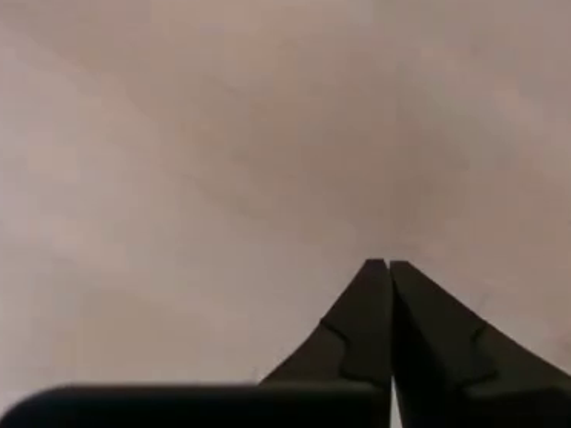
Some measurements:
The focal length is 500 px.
depth of the spot at 232,321 - 14 cm
depth of the spot at 211,229 - 13 cm
deeper object, the spot at 172,195 vs the spot at 364,299 - the spot at 172,195
depth to the spot at 128,356 - 14 cm
the spot at 175,157 z-depth - 12 cm
camera depth of the spot at 23,321 - 14 cm
